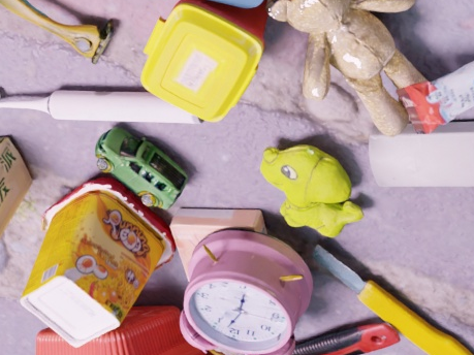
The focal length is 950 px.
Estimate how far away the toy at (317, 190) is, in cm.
81.4
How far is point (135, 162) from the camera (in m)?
0.836
